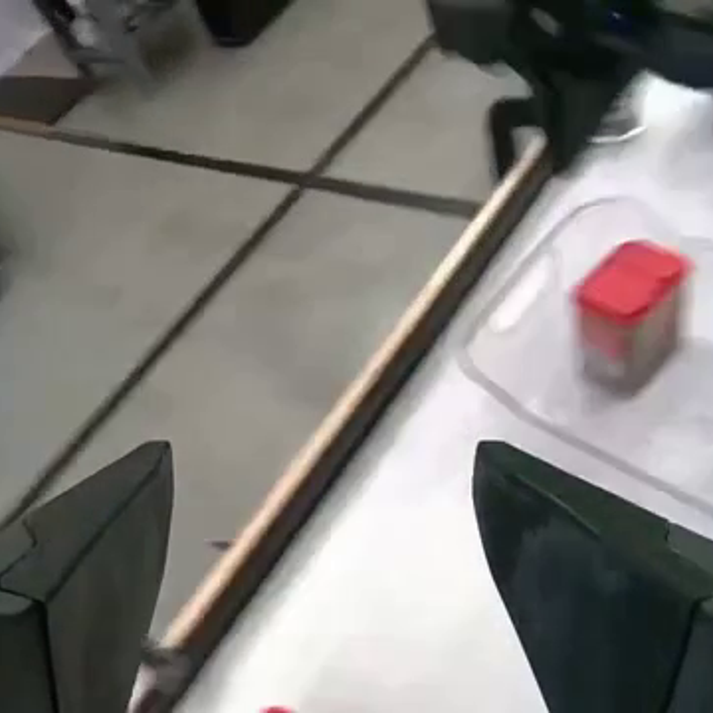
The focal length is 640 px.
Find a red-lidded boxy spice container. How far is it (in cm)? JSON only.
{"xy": [630, 296], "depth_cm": 40.2}
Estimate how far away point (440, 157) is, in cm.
219.7
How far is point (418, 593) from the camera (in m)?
0.433
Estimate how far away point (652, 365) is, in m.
0.444
